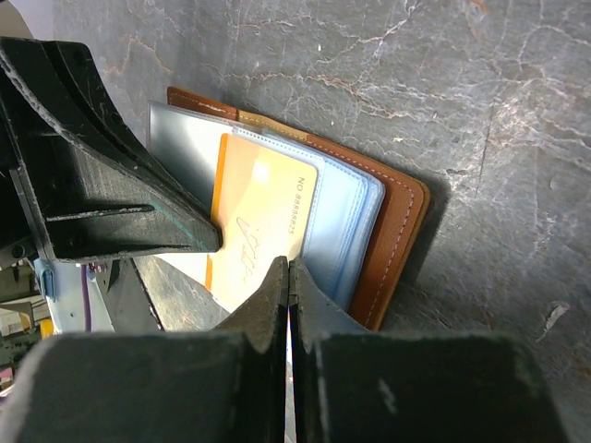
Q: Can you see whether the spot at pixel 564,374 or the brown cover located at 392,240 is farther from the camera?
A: the brown cover located at 392,240
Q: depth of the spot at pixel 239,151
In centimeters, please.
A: 16.1 cm
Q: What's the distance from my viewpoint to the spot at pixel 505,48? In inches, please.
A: 3.6 in
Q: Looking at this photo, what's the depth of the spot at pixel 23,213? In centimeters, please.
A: 17.3 cm
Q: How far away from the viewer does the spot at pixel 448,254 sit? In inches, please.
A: 4.3 in
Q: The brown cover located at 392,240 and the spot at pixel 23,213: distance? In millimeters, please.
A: 172 mm
